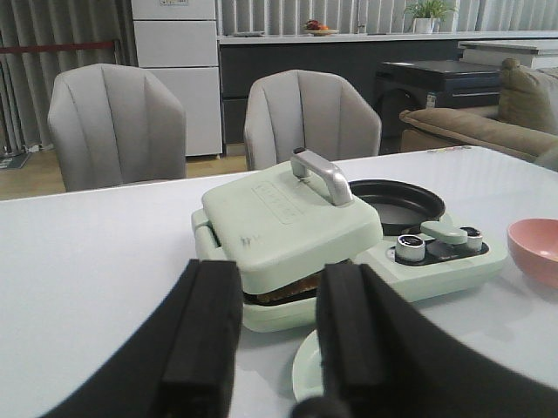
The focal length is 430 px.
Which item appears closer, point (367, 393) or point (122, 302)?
point (367, 393)

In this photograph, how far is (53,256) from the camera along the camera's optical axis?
2.083ft

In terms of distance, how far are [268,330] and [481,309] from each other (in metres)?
0.268

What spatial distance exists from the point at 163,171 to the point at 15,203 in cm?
95.1

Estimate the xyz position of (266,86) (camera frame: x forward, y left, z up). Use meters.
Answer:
(1.447, 0.045, 0.349)

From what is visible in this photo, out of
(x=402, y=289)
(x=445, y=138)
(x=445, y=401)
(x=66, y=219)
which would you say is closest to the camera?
(x=445, y=401)

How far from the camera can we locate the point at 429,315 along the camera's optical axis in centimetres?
50.8

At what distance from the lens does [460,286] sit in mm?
510

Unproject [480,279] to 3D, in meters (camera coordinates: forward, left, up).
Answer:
(0.517, -0.241, -0.108)

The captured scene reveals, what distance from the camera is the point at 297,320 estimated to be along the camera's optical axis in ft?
1.460

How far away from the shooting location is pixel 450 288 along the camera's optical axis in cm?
50.6

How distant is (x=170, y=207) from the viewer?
2.615 feet

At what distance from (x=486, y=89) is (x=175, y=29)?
2.119 metres

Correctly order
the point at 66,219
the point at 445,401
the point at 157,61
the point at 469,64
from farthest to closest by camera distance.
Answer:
the point at 157,61
the point at 469,64
the point at 66,219
the point at 445,401

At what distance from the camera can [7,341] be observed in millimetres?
469

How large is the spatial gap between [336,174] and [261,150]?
92.3cm

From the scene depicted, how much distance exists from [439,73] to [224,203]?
1.822 meters

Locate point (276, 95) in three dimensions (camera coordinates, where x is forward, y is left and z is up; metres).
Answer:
(1.459, 0.010, 0.322)

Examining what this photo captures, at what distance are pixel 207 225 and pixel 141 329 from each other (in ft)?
1.577

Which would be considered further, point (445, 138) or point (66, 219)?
point (445, 138)

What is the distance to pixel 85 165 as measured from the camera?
1586 mm

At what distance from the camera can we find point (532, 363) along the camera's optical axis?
0.440 m

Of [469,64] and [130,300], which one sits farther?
[469,64]
